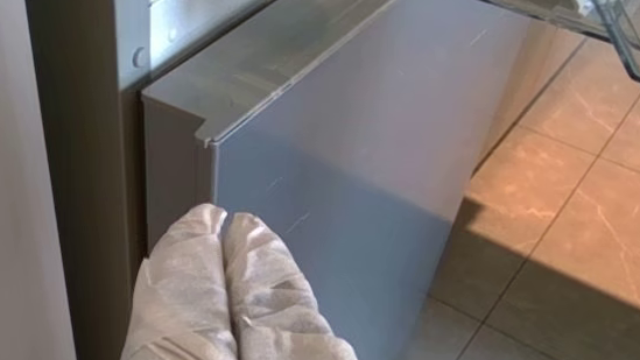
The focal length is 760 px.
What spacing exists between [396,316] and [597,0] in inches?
28.90

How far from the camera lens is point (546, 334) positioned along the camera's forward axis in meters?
1.357

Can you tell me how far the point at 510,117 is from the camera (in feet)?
5.300

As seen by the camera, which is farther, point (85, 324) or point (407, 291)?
point (407, 291)

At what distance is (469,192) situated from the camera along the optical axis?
62.98 inches

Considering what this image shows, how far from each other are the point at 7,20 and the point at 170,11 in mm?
105

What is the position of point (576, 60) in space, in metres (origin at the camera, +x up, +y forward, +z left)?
(0.271, 2.015, -0.577)

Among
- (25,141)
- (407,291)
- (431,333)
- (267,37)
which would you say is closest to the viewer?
(25,141)

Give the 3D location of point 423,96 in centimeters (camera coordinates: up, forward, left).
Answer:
(6.7, 67.6, -7.9)

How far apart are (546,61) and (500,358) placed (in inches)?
24.10

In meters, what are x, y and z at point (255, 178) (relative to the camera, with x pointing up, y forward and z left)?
(0.001, 0.438, 0.038)

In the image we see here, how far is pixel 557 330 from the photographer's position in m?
1.370

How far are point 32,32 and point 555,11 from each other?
24.5cm

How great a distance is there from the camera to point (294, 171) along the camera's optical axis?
0.487 metres

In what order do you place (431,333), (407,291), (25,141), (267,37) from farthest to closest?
(431,333), (407,291), (267,37), (25,141)

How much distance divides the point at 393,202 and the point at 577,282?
828 mm

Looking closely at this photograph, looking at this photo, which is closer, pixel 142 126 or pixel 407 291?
pixel 142 126

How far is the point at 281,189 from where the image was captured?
0.478m

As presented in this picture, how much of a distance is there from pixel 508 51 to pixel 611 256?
2.494 ft

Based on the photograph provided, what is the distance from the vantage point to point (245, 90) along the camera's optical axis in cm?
41.2

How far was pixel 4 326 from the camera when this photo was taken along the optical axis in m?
0.414

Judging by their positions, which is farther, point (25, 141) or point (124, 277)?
point (124, 277)

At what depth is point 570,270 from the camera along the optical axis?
1.482 metres
